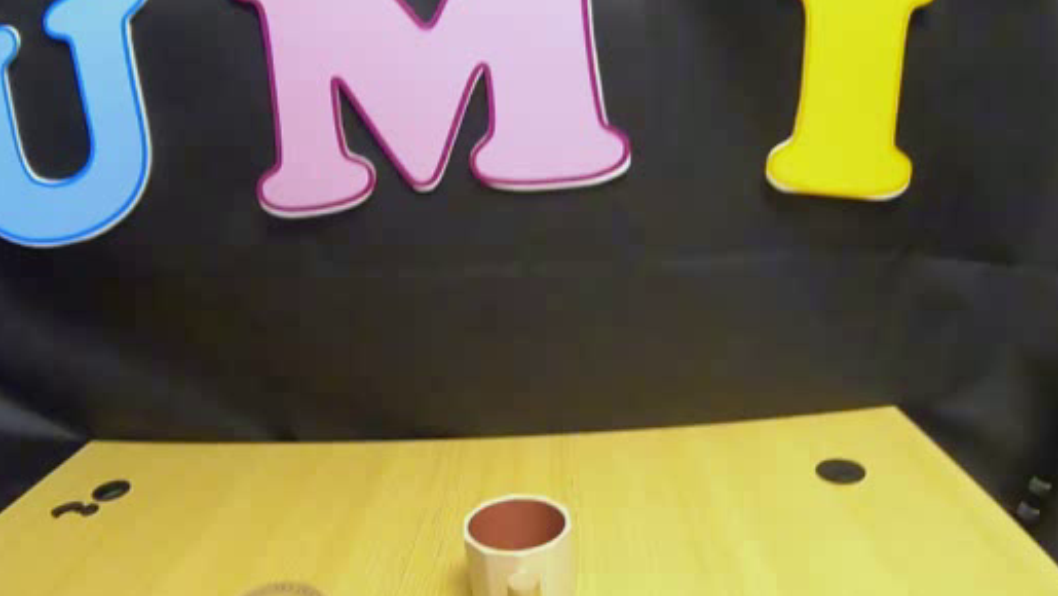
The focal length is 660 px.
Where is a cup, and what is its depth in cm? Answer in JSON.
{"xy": [522, 525], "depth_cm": 49.9}
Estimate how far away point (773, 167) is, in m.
0.586
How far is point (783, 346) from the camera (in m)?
0.682
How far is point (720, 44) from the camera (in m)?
0.535
